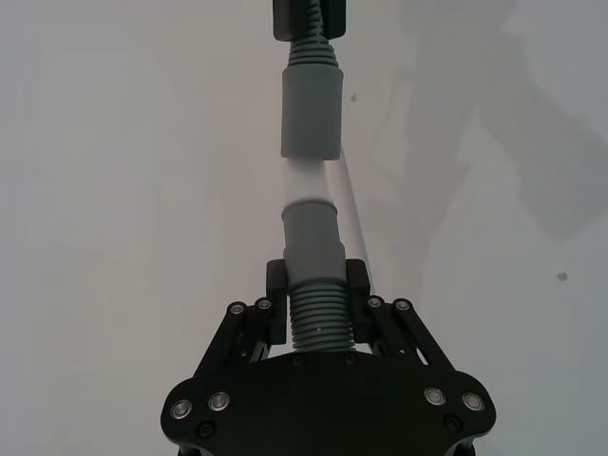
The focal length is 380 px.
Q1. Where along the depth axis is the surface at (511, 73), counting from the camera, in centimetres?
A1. 28.7 centimetres.

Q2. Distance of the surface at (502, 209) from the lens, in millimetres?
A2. 282 millimetres.

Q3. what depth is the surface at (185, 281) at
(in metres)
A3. 0.343 metres.

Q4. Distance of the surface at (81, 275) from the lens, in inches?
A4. 14.2 inches.

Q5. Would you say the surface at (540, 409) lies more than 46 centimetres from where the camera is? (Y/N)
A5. N.

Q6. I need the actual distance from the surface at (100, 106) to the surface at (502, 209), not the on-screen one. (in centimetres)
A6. 39.9 centimetres.

